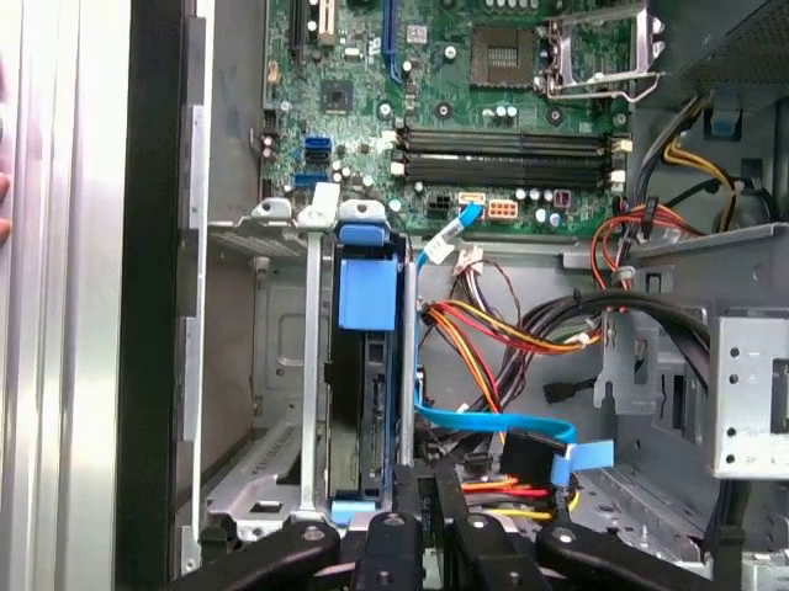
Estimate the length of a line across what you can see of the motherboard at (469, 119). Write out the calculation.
Real size ~ 24.2 cm
Opposite edges: (263, 119), (628, 119)
Size in pixels = 628 - 263 = 365 px
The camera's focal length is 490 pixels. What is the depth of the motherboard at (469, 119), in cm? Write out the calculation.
Distance = focal length * real size / size in pixels = 490 * 24.2 / 365 = 32.5 cm
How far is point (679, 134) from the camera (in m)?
0.334
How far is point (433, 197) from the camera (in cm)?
32.2
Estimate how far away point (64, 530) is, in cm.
34.5
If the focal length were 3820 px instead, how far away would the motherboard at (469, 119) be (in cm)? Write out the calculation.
Distance = focal length * real size / size in pixels = 3820 * 24.2 / 365 = 253.3 cm
